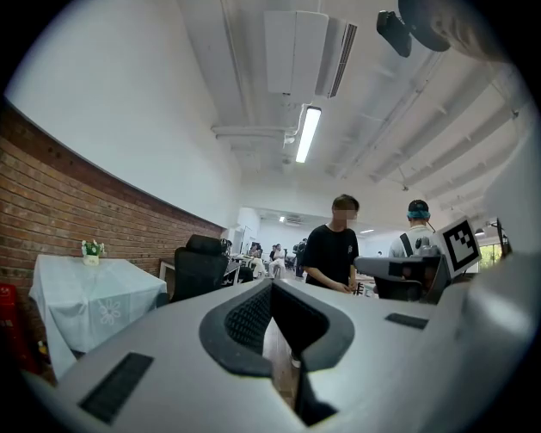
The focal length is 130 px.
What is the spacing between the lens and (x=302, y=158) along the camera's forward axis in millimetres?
2267

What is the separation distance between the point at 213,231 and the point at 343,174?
3575mm

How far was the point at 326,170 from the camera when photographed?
338.9 centimetres

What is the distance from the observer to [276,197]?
336.5cm

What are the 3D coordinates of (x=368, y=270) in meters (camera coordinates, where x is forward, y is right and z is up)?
(0.150, 0.138, -0.076)

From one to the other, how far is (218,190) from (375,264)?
2.525 m

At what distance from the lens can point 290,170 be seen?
335.1 centimetres

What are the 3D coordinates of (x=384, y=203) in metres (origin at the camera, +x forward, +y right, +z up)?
(3.307, 3.540, 0.404)

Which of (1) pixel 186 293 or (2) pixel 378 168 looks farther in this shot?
(2) pixel 378 168

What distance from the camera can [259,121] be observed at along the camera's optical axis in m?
2.048

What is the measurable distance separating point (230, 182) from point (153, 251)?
2.067 meters

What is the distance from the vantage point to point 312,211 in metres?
3.287

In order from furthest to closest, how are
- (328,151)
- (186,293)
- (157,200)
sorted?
(328,151), (157,200), (186,293)

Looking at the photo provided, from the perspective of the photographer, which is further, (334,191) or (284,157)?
(334,191)

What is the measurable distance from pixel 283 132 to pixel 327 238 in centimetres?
153.9

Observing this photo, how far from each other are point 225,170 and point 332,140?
89.08 inches

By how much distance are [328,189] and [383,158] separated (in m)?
1.605

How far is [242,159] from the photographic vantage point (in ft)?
9.761

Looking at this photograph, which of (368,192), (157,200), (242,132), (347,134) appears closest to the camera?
(157,200)

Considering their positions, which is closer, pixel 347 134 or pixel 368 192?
pixel 347 134

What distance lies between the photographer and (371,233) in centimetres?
506.3

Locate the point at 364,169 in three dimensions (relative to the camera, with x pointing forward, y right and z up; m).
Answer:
(2.976, 2.540, 1.282)

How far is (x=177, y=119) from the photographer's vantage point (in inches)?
39.92
